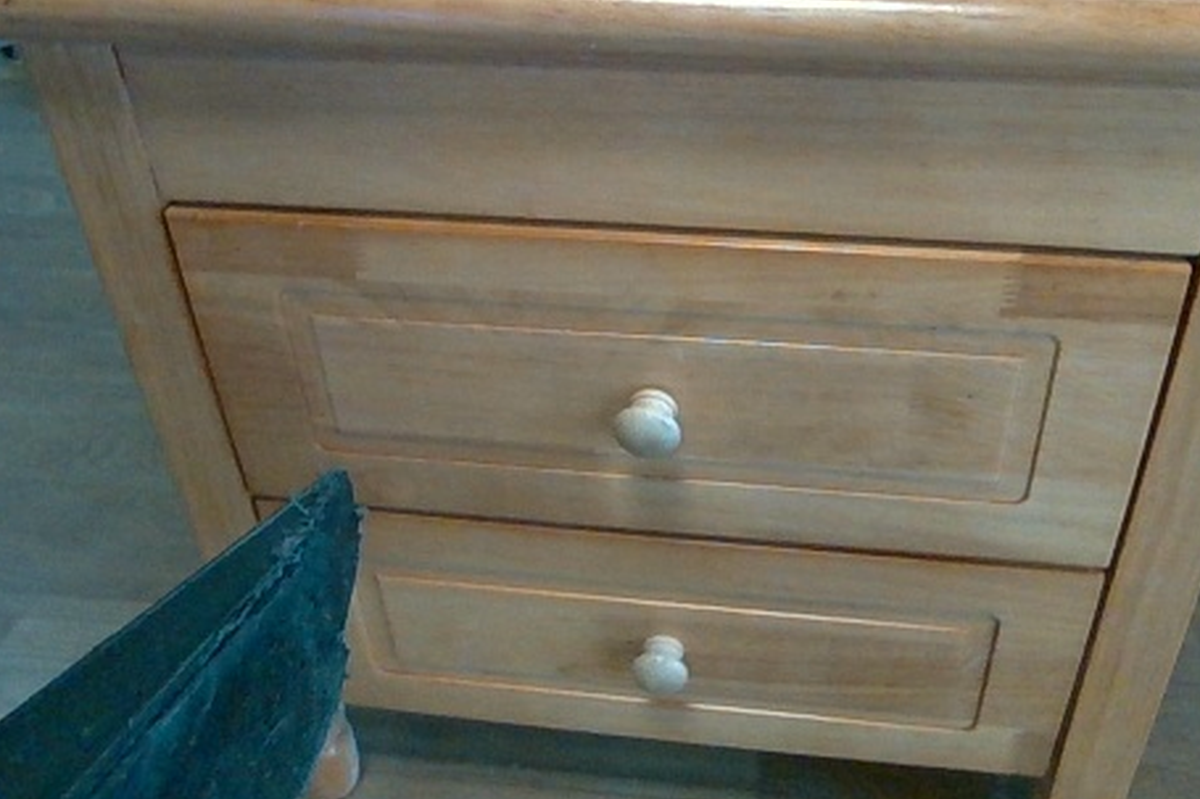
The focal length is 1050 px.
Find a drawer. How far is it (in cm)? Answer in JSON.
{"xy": [869, 396], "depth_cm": 39.3}
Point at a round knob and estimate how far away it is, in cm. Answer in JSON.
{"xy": [650, 433], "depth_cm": 39.7}
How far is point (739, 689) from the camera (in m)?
0.499
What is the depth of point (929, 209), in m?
0.349
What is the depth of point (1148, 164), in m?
0.330
